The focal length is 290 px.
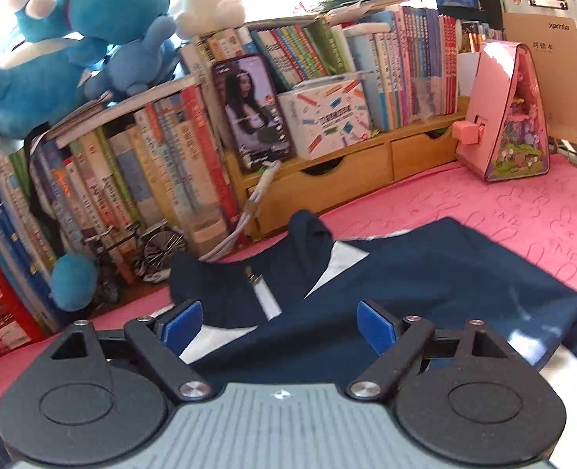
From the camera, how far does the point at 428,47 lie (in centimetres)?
42.7

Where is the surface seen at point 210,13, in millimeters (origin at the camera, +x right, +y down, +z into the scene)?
(-108, -314, 311)

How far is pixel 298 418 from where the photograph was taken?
4.6cm

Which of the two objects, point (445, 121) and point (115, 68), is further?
point (445, 121)

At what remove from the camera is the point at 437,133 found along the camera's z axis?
463mm

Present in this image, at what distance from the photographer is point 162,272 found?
14.79 inches

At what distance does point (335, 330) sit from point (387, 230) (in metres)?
0.196

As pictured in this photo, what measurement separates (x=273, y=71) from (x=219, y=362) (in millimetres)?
391

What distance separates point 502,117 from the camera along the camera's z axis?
340mm

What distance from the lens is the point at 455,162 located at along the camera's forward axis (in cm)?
48.9

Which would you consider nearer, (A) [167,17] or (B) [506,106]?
(A) [167,17]

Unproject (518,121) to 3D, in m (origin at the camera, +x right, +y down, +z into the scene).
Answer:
(0.402, -0.195, 0.355)

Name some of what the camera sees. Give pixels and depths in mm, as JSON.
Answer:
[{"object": "navy jacket", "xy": [419, 289], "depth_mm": 223}, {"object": "wooden drawer shelf", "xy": [345, 176], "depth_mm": 422}]

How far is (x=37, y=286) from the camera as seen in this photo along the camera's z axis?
0.945 feet

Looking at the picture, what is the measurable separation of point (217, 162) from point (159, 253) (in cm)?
15.0

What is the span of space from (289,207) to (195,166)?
142 mm

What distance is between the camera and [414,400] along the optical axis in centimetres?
5.0

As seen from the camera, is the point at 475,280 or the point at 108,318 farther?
the point at 108,318
